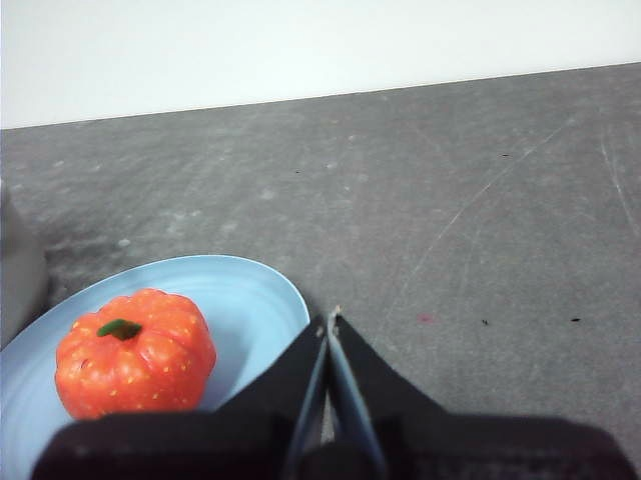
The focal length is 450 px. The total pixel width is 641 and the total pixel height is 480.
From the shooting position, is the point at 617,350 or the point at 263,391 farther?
the point at 617,350

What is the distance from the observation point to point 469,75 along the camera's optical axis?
2.312ft

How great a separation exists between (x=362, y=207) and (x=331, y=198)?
0.039 meters

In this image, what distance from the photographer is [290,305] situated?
30.0cm

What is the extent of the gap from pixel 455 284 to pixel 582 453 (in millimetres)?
273

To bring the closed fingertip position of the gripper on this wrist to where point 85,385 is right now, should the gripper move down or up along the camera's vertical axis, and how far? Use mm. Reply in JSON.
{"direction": "down", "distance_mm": 45}

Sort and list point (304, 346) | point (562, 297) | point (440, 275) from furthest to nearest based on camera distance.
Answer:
point (440, 275) > point (562, 297) > point (304, 346)

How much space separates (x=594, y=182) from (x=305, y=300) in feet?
0.915

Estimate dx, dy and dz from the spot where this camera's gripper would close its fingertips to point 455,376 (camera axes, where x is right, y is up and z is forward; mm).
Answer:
(71, -52, 121)

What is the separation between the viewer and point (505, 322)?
0.283 metres

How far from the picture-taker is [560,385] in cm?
24.1

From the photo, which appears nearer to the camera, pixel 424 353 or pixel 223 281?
pixel 424 353

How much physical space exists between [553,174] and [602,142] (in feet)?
0.297

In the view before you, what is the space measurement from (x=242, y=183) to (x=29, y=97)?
570 mm

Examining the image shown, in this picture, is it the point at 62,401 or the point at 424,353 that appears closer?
the point at 62,401

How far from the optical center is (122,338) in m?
0.232

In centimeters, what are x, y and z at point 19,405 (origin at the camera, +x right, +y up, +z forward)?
(-18.7, -10.1, 27.2)

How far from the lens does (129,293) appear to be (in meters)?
0.340

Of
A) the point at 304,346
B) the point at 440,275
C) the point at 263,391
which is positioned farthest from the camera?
the point at 440,275

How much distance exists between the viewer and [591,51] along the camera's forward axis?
66.4 centimetres

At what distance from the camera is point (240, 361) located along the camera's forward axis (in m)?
0.284

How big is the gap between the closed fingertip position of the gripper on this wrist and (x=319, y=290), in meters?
0.201

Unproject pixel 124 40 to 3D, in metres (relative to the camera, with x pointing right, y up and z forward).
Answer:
(-0.330, 0.321, 0.735)

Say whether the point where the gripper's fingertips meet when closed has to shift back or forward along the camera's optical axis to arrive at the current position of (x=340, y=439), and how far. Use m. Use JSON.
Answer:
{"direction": "back", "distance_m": 0.033}

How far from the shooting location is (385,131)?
57.7 cm

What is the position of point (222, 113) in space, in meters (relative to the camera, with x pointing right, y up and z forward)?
(-0.175, 0.207, 0.748)

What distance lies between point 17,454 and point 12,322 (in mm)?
88
